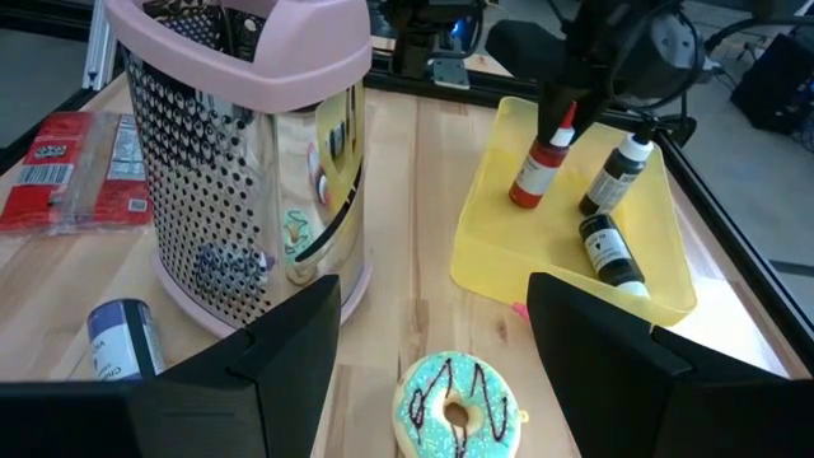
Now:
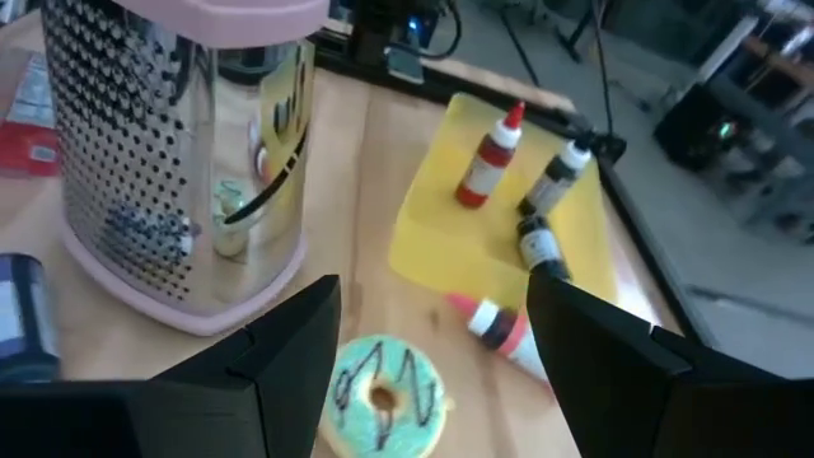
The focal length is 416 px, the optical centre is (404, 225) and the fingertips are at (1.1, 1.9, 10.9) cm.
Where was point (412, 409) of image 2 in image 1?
[486, 424]
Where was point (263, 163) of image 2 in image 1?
[325, 190]
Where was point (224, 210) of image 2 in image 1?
[293, 240]
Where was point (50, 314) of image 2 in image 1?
[157, 350]
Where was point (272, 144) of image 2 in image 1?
[330, 170]
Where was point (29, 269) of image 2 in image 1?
[139, 312]
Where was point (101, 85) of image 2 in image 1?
[184, 138]
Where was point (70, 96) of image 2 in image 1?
[159, 150]
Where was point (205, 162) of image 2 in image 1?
[273, 198]
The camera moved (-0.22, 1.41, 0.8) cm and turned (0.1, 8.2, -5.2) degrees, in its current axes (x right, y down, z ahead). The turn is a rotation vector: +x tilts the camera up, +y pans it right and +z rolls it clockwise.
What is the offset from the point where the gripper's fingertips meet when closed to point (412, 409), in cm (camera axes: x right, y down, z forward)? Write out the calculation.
Same point in image 1: (486, 424)
Lens distortion: small
Without the rotation = (486, 424) rotated by (-0.1, -8.2, 5.2) degrees = (408, 426)
Parallax in y = 426 - 409 = 17 px
Pixels from centre = 426 - 225 = 201 px
Depth = (focal length * move down - pixels from centre * move ahead) / parallax = (416 * 1.41 - 201 * 0.8) / 17 = (586.56 - 160.8) / 17 = 425.76 / 17 = 25.0 cm
Right of the camera = (x - centre x) * depth / focal length = (412 - 404) * 25.0 / 416 = 0.5 cm
Down from the camera = (y - centre y) * depth / focal length = (409 - 225) * 25.0 / 416 = 11.1 cm
Offset = (right, down, depth) - fingertips = (0.5, 11.1, 25.0) - (1.1, 1.9, 10.9) = (-0.6, 9.2, 14.1) cm
Between the fingers? no
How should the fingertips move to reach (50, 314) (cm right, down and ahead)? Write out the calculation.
Same point in image 1: (157, 350)
Lens distortion: small
Without the rotation = (157, 350) rotated by (-0.1, -8.2, 5.2) degrees = (56, 336)
Parallax in y = 336 - 314 = 22 px
Pixels from centre = 336 - 225 = 111 px
Depth = (focal length * move down - pixels from centre * move ahead) / parallax = (416 * 1.41 - 111 * 0.8) / 22 = (586.56 - 88.8) / 22 = 497.76 / 22 = 22.6 cm
Right of the camera ≈ -19.5 cm
Down from the camera ≈ 5.0 cm
Offset = (right, down, depth) - fingertips = (-19.5, 5.0, 22.6) - (1.1, 1.9, 10.9) = (-20.6, 3.1, 11.7) cm
Between the fingers? no
